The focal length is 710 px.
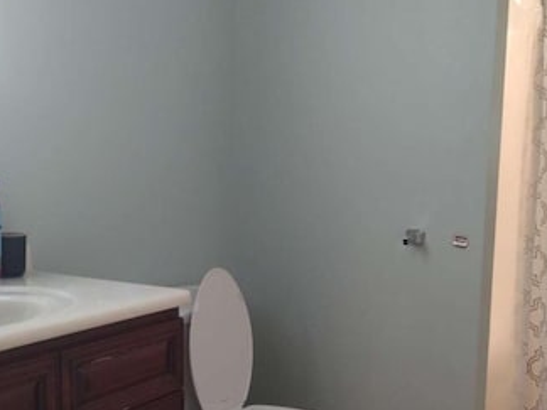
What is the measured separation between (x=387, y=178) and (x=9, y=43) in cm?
128

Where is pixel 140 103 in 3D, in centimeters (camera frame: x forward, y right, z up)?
(229, -42, 32)

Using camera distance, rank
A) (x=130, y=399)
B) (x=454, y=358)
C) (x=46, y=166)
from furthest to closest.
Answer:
1. (x=454, y=358)
2. (x=46, y=166)
3. (x=130, y=399)

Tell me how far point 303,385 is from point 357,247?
0.57 m

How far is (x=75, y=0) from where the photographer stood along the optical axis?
2.04m

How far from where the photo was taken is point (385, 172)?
8.13ft

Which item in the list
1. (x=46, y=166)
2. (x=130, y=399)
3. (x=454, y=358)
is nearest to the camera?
(x=130, y=399)

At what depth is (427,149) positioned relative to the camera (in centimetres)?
240

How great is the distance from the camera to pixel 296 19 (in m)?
2.62

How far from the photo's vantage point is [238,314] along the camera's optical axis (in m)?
2.32

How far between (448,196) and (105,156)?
1107 millimetres

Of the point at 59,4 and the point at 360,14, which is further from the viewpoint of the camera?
the point at 360,14

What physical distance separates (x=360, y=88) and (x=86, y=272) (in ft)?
3.69

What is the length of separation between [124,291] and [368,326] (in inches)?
45.0

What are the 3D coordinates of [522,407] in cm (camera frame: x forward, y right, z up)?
(270, 95, -77)

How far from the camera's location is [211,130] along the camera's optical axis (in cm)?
264

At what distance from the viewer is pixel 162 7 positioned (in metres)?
2.37

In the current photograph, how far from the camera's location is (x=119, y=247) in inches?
87.1

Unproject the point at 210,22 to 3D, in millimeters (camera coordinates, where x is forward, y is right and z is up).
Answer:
(2609, -229, 653)

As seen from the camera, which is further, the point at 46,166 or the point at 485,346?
the point at 485,346

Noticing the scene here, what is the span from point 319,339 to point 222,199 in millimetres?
642

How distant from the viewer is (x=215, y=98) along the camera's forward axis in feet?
8.69

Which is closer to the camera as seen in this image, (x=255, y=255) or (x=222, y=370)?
(x=222, y=370)
